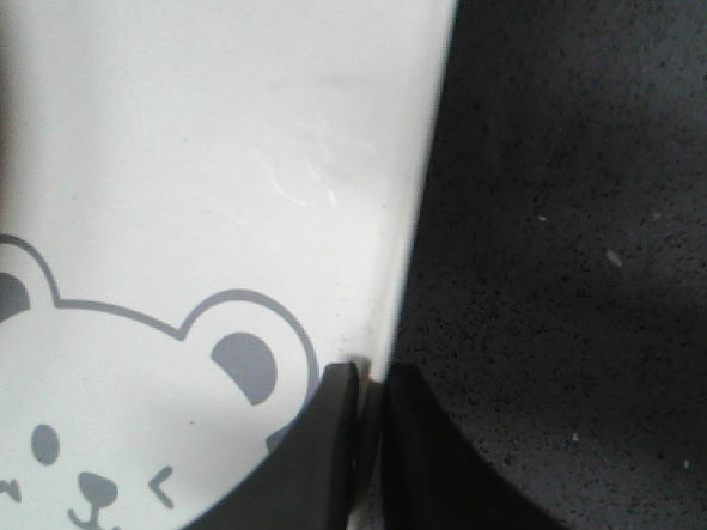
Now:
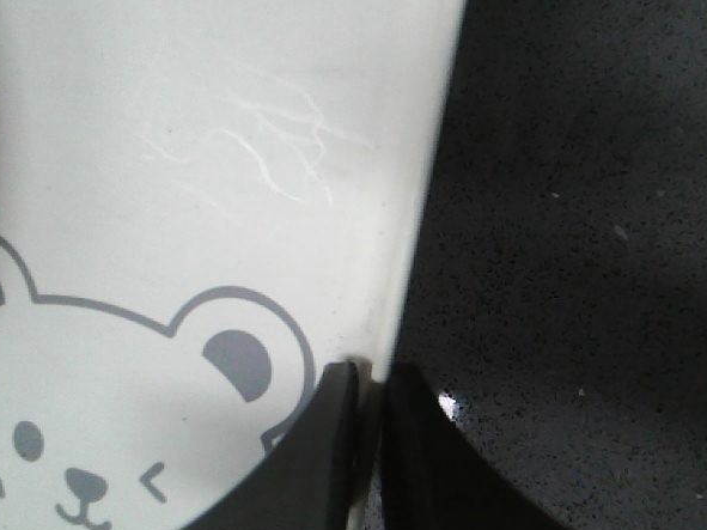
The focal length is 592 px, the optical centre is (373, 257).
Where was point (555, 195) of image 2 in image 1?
[542, 218]
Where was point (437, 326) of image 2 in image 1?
[415, 364]
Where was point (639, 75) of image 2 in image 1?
[630, 86]
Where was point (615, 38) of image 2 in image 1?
[603, 45]
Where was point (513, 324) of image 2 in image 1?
[499, 362]
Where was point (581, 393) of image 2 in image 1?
[576, 438]
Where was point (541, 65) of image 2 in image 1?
[523, 75]
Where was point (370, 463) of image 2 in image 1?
on the gripper
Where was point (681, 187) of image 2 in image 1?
[679, 208]
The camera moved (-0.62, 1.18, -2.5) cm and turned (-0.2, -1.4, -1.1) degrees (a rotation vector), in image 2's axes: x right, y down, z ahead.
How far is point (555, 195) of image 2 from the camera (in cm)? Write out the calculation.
Same point in image 1: (542, 218)
Lens distortion: small
With the camera's turn undone = (542, 218) rotated by (0.2, 1.4, 1.1) degrees = (559, 219)
Shift in y = 219 - 195 = 24 px
Pixels from centre = 219 - 257 = -38 px
Depth = (focal length * move down - pixels from centre * move ahead) / shift = (592 * 1.18 - (-38) * (-2.5)) / 24 = (698.56 - 95) / 24 = 603.56 / 24 = 25.1 cm
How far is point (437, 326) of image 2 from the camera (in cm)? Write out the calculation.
Same point in image 1: (415, 364)
Lens distortion: small
With the camera's turn undone = (415, 364) rotated by (0.2, 1.4, 1.1) degrees = (427, 363)
Shift in y = 363 - 326 = 37 px
Pixels from centre = 363 - 257 = 106 px
Depth = (focal length * move down - pixels from centre * move ahead) / shift = (592 * 1.18 - 106 * (-2.5)) / 37 = (698.56 - (-265)) / 37 = 963.56 / 37 = 26.0 cm
